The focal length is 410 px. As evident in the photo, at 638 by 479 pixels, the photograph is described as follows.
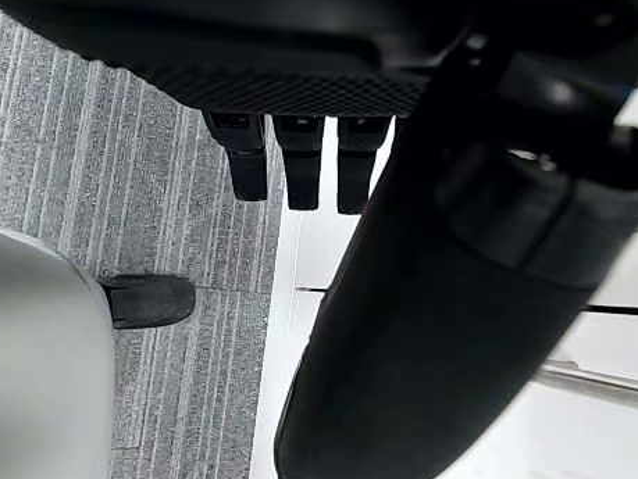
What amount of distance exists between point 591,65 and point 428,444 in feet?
0.182

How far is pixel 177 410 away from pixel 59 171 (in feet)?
1.134

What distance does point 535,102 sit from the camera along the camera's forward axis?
0.147 ft

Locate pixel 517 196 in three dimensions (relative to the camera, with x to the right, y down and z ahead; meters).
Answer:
(0.020, -0.004, 0.041)

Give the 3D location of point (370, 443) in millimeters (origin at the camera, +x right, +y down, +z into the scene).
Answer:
(8, 31, 63)

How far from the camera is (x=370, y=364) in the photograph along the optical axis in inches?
2.11

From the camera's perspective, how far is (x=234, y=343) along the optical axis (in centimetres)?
59.9

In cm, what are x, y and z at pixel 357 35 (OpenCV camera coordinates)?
(0.5, -2.4, 4.8)

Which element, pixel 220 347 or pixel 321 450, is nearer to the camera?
pixel 321 450

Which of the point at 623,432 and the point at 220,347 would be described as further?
the point at 220,347

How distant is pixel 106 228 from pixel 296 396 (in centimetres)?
55.8

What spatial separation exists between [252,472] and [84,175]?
0.466 metres

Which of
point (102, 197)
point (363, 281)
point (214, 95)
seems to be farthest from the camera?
point (102, 197)

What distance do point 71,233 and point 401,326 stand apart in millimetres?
583

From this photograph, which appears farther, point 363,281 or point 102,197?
point 102,197

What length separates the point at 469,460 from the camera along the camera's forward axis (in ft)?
0.763

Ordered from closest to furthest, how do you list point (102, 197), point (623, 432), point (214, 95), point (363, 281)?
point (363, 281)
point (214, 95)
point (623, 432)
point (102, 197)

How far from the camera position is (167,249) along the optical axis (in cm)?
57.4

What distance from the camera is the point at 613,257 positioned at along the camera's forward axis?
47 millimetres

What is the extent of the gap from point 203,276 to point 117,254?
0.113m

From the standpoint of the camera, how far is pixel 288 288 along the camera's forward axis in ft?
1.871

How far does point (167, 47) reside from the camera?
5.2cm

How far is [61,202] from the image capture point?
1.752 feet
